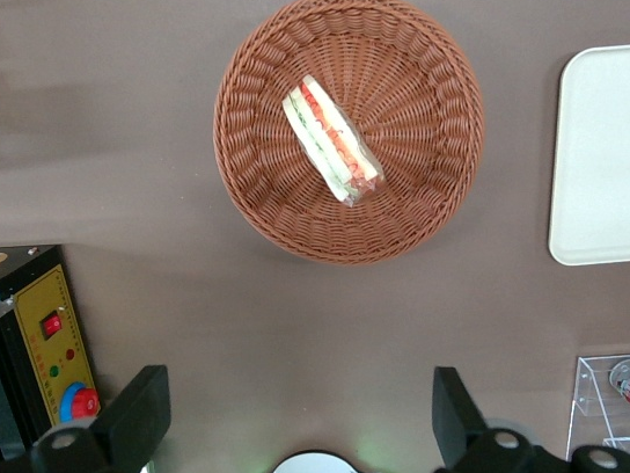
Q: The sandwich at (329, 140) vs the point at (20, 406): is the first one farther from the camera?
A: No
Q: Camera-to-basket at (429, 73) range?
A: 19.4 in, roughly.
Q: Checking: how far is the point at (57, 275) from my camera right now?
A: 23.3 in.
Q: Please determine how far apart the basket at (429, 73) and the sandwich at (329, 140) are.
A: They're about 5.8 in apart.
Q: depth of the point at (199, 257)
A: About 23.7 in from the camera.
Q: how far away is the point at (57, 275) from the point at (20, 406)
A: About 6.2 in.
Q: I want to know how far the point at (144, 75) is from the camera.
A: Looks like 20.8 in.
